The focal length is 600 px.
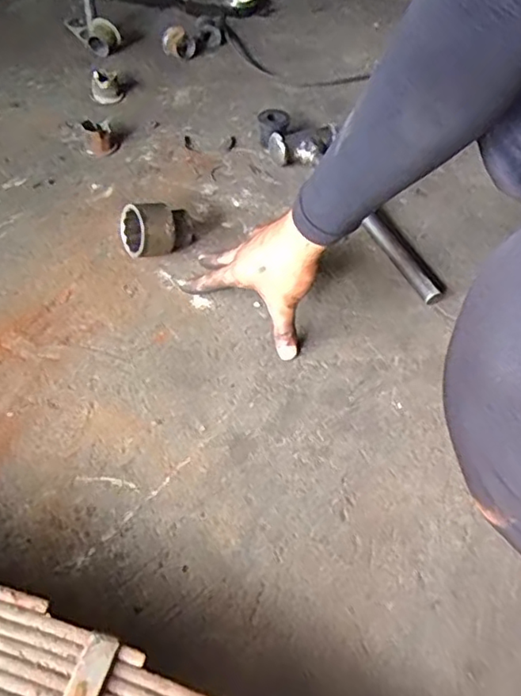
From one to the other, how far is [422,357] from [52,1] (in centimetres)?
109.4

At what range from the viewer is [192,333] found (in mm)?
667

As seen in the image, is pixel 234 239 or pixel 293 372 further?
pixel 234 239

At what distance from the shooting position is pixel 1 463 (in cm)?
55.1

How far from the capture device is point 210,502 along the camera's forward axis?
544 mm

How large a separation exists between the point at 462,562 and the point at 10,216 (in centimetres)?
65.9

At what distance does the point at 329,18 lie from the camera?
1.248m

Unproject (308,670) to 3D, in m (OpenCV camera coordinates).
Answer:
(0.036, 0.247, 0.468)

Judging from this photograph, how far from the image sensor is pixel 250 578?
0.506 m

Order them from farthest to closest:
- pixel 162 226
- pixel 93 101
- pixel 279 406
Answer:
pixel 93 101, pixel 162 226, pixel 279 406

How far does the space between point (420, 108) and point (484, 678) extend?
0.429 m

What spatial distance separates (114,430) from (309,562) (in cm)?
22.0

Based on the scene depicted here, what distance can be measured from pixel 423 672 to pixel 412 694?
0.019m

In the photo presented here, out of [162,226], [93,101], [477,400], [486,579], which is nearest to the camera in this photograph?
[477,400]

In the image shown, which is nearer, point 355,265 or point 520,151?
point 520,151

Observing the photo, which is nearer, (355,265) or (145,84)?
(355,265)

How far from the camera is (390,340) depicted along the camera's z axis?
0.683 m

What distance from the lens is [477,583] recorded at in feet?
1.713

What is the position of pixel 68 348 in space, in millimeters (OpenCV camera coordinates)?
(-210, 0, 644)

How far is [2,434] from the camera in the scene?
571mm

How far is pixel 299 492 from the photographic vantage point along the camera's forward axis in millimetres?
560

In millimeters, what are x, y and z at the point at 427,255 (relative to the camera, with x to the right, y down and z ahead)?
(216, -121, 790)

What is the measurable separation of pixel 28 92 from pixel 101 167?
0.254 m
